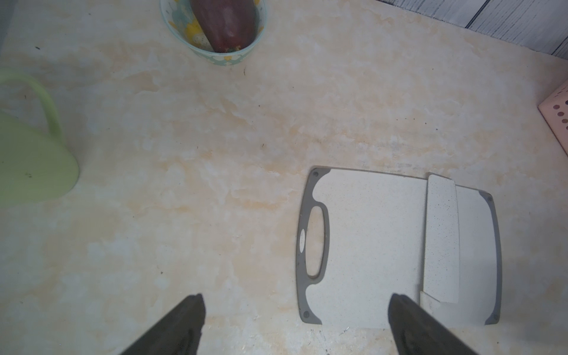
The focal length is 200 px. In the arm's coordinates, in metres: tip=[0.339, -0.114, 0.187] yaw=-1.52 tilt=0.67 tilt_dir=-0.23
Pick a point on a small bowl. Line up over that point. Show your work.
Small bowl: at (215, 57)
Where the gripper would land: (261, 248)
Error right in the image ≈ -0.061 m
Error up in the image ≈ 0.214 m
Image right, in the arm's axes = (cos(yaw), sin(yaw)) = (cos(-1.52), sin(-1.52)) = (0.051, -0.999)
Image up, in the arm's axes = (-sin(yaw), cos(yaw)) = (0.999, 0.051)
Move = error right × image right + error up × image up = -0.061 × (0.051, -0.999) + 0.214 × (0.999, 0.051) = (0.211, 0.072) m
New position = tip + move = (0.339, -0.114) + (0.211, 0.072) = (0.550, -0.042) m
Distance to move = √(0.211² + 0.072²) = 0.223 m
Lined up to begin with (within 0.02 m)? 0.223 ≥ 0.02, so no
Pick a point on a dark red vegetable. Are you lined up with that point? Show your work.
Dark red vegetable: at (225, 24)
Where the gripper would land: (261, 248)
Error right in the image ≈ -0.048 m
Error up in the image ≈ 0.238 m
Image right, in the arm's axes = (cos(yaw), sin(yaw)) = (cos(-1.52), sin(-1.52)) = (0.051, -0.999)
Image up, in the arm's axes = (-sin(yaw), cos(yaw)) = (0.999, 0.051)
Move = error right × image right + error up × image up = -0.048 × (0.051, -0.999) + 0.238 × (0.999, 0.051) = (0.235, 0.060) m
New position = tip + move = (0.339, -0.114) + (0.235, 0.060) = (0.574, -0.054) m
Distance to move = √(0.235² + 0.060²) = 0.243 m
Lined up (within 0.02 m)? 0.243 ≥ 0.02, so no
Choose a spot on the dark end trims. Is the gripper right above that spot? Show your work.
Dark end trims: at (496, 245)
Where the gripper would land: (261, 248)
Error right in the image ≈ 0.392 m
Error up in the image ≈ -0.008 m
Image right, in the arm's axes = (cos(yaw), sin(yaw)) = (cos(-1.52), sin(-1.52)) = (0.051, -0.999)
Image up, in the arm's axes = (-sin(yaw), cos(yaw)) = (0.999, 0.051)
Move = error right × image right + error up × image up = 0.392 × (0.051, -0.999) + (-0.008) × (0.999, 0.051) = (0.012, -0.392) m
New position = tip + move = (0.339, -0.114) + (0.012, -0.392) = (0.351, -0.506) m
Distance to move = √(0.012² + (-0.392)²) = 0.392 m
Lined up (within 0.02 m)? 0.392 ≥ 0.02, so no
